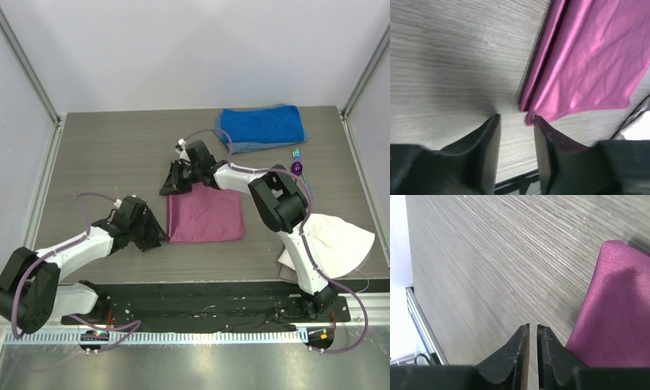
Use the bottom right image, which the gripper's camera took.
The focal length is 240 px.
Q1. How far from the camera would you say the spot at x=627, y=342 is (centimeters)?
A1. About 11.2 centimeters

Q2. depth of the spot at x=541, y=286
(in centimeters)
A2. About 16.8 centimeters

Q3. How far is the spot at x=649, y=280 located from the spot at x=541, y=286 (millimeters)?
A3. About 81 millimeters

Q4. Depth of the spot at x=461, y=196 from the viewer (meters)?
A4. About 0.247 meters

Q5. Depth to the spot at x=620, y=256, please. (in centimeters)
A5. About 10.5 centimeters

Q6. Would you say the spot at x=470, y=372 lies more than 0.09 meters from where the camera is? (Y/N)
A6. N

